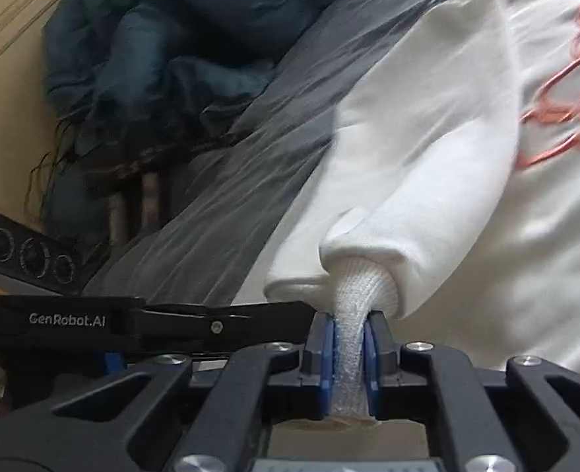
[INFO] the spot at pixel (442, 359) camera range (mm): 95
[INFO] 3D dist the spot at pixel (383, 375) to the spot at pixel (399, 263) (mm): 57
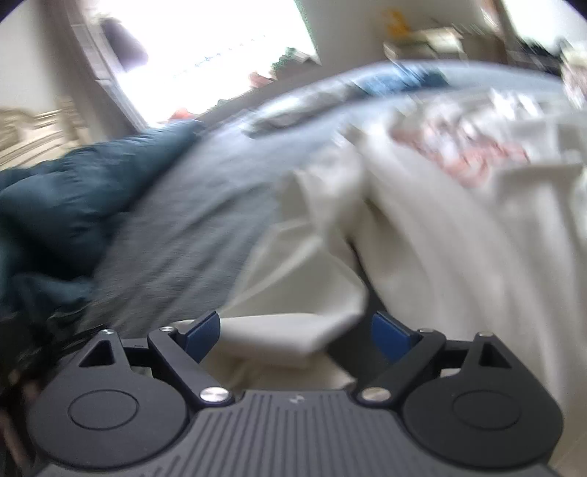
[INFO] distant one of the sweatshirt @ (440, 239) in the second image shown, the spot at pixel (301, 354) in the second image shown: sweatshirt @ (440, 239) in the second image shown
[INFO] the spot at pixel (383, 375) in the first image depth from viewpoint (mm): 95
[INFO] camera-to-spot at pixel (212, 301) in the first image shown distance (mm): 420
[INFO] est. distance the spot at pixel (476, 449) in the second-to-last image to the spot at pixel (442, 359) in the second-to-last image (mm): 32
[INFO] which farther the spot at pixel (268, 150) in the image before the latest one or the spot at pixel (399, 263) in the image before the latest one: spot at pixel (268, 150) in the image before the latest one
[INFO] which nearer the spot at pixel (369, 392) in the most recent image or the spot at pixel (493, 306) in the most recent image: spot at pixel (369, 392) in the most recent image
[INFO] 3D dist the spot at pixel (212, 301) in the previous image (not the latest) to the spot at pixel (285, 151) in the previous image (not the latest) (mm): 198
